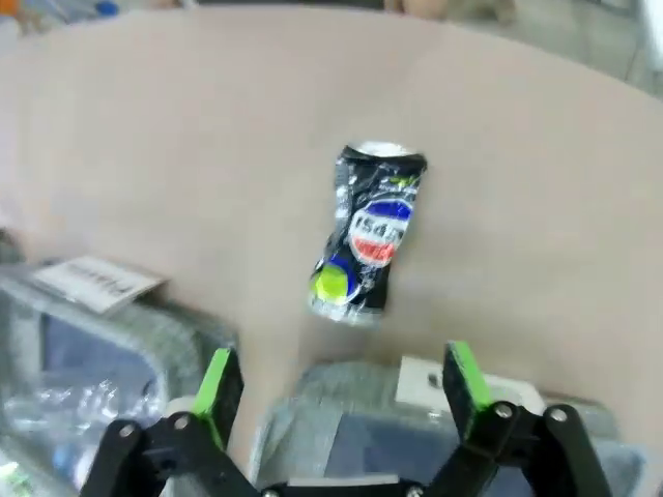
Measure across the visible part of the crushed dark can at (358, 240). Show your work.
Real size ≈ 13.0 cm
Edge pixels: (335, 320), (387, 143)
Apparent size = √((387 - 335)² + (320 - 143)²) = 184 px
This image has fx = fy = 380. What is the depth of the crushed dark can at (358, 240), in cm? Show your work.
Distance from the camera = focal length × real size / apparent size = 380 × 13.0 / 184 = 26.8 cm
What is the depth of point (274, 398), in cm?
30.7
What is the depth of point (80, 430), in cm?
33.6
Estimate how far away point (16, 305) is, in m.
0.327
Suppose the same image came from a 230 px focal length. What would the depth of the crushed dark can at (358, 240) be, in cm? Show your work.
Distance from the camera = focal length × real size / apparent size = 230 × 13.0 / 184 = 16.2 cm
